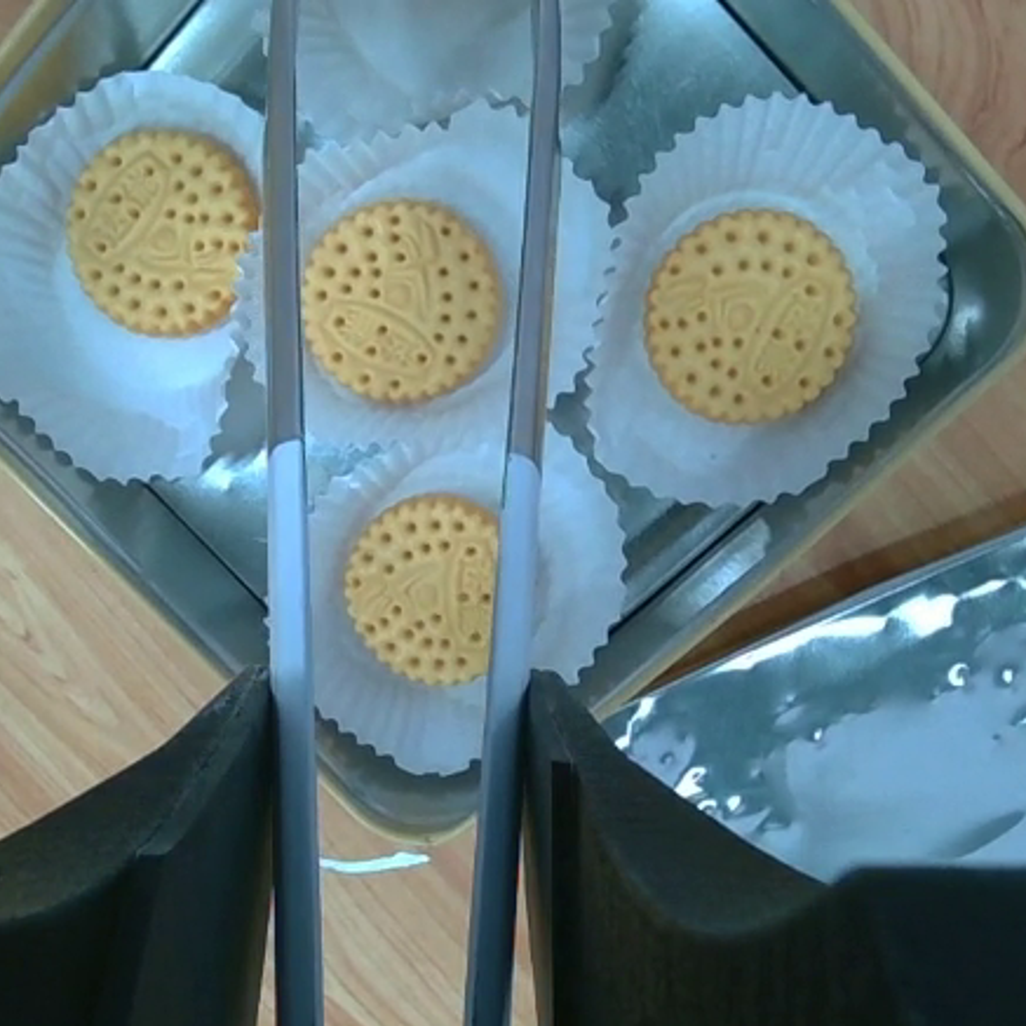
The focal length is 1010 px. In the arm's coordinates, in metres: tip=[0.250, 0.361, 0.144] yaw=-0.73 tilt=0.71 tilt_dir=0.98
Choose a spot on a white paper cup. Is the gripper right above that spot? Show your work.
White paper cup: at (22, 329)
Going straight down, the gripper lands at: (471, 567)
Offset right in the picture ≈ -0.106 m
Offset up in the picture ≈ 0.057 m
Picture right, in the arm's axes = (cos(yaw), sin(yaw)) = (cos(-0.73), sin(-0.73)) = (0.745, -0.667)
Picture up, in the arm's axes = (-sin(yaw), cos(yaw)) = (0.667, 0.745)
Move = offset right · picture right + offset up · picture up = -0.106 · (0.745, -0.667) + 0.057 · (0.667, 0.745) = (-0.041, 0.113) m
New position = tip + move = (0.250, 0.361) + (-0.041, 0.113) = (0.209, 0.474) m
Length of the move = √((-0.041)² + 0.113²) = 0.120 m
Lined up (within 0.02 m)? 0.120 ≥ 0.02, so no
